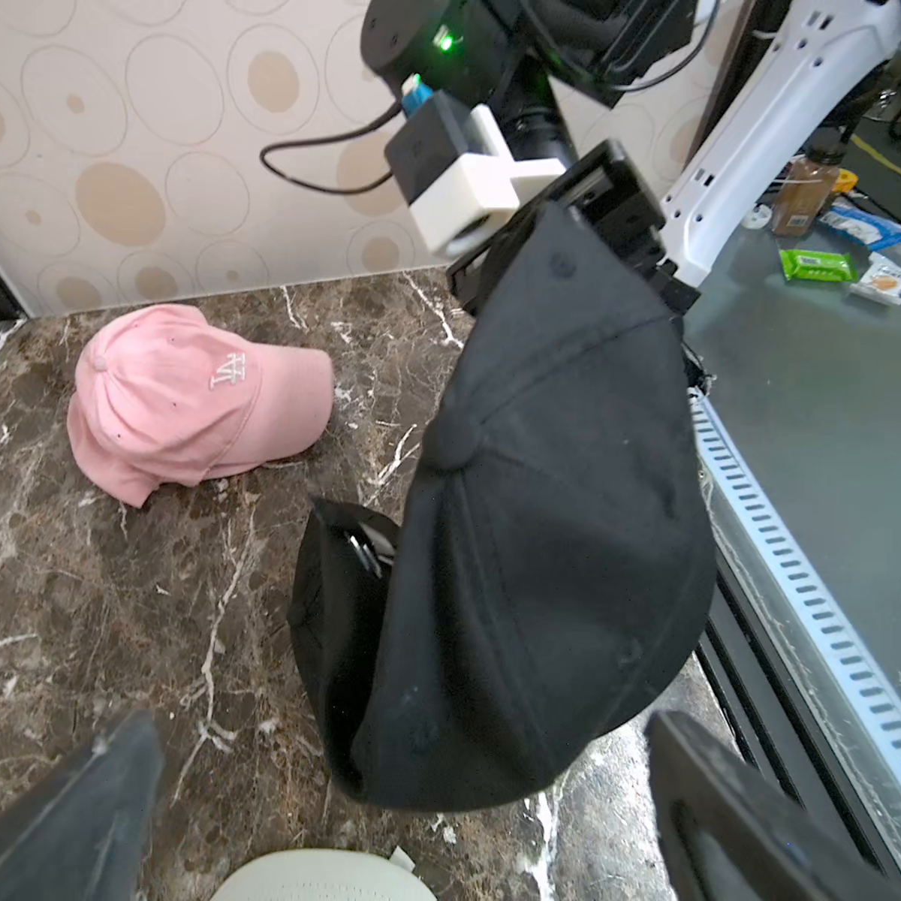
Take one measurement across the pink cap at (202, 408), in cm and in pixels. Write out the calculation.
True size ≈ 18.9 cm
Opposite edges: (168, 303), (224, 475)
Size in the image = sqrt((224 - 168)^2 + (475 - 303)^2) = 181 px
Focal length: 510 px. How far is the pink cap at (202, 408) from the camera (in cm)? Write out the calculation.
Depth = focal length * true size / size in the image = 510 * 18.9 / 181 = 53.3 cm
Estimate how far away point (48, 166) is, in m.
0.61
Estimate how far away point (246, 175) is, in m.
0.66
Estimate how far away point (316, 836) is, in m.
0.34
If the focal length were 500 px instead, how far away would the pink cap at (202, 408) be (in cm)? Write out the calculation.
Depth = focal length * true size / size in the image = 500 * 18.9 / 181 = 52.2 cm
